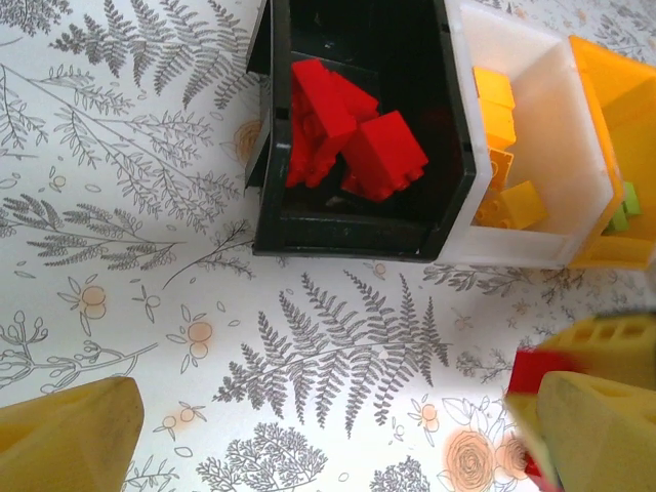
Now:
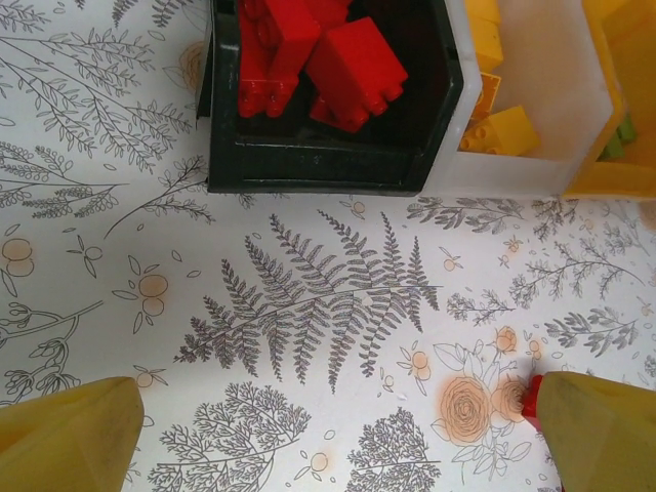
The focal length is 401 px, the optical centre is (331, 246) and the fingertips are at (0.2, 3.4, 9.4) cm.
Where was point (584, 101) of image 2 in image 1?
[588, 183]
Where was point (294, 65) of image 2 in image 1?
[333, 151]
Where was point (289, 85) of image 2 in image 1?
[327, 164]
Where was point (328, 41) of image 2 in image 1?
[362, 132]
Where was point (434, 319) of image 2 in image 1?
[443, 374]
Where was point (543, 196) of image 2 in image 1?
[550, 265]
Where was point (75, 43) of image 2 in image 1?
[152, 123]
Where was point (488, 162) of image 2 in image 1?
[498, 235]
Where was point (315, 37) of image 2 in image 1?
[351, 131]
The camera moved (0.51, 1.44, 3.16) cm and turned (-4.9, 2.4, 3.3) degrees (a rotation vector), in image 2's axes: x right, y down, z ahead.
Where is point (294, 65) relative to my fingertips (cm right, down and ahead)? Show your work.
Same point in image 1: (333, 151)
Lens distortion: small
With the camera's turn undone = (333, 151) rotated by (4.9, -2.4, -3.3) degrees = (309, 114)
Shift in y = 114 − 65 = 49 px
Pixels from centre = 114 − 246 = -132 px
Depth = (focal length × move down − pixels from centre × move ahead) / shift = (401 × 1.44 − (-132) × 3.16) / 49 = (577.44 − (-417.12)) / 49 = 994.56 / 49 = 20.3 cm
Right of the camera = (x − centre x) × depth / focal length = (294 − 331) × 20.3 / 401 = -1.9 cm
Down from the camera = (y − centre y) × depth / focal length = (65 − 246) × 20.3 / 401 = -9.2 cm
Offset = (right, down, depth) − fingertips = (-1.9, -9.2, 20.3) − (0.2, 3.4, 9.4) = (-2.1, -12.6, 10.9) cm
Between the fingers? no
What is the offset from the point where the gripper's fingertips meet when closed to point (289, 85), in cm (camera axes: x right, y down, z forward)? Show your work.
Same point in image 1: (327, 164)
Lens distortion: small
With the camera's turn undone = (327, 164) rotated by (4.9, -2.4, -3.3) degrees = (304, 128)
Shift in y = 128 − 85 = 43 px
Pixels from centre = 128 − 246 = -118 px
Depth = (focal length × move down − pixels from centre × move ahead) / shift = (401 × 1.44 − (-118) × 3.16) / 43 = (577.44 − (-372.88)) / 43 = 950.32 / 43 = 22.1 cm
Right of the camera = (x − centre x) × depth / focal length = (289 − 331) × 22.1 / 401 = -2.3 cm
Down from the camera = (y − centre y) × depth / focal length = (85 − 246) × 22.1 / 401 = -8.9 cm
Offset = (right, down, depth) − fingertips = (-2.3, -8.9, 22.1) − (0.2, 3.4, 9.4) = (-2.5, -12.3, 12.7) cm
Between the fingers? no
